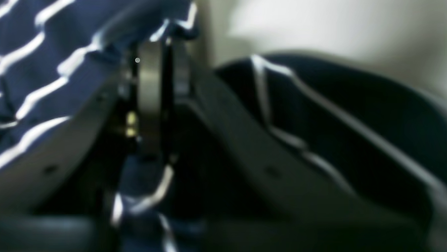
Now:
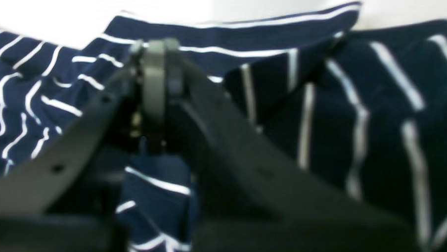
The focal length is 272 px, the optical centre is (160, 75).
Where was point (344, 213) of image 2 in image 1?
on the gripper
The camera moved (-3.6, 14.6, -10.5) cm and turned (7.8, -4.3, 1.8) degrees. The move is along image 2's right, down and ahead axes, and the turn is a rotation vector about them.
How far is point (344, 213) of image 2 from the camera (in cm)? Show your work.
In image 1: it moves with the camera, so can't triangulate
Depth by eye: about 4.8 cm
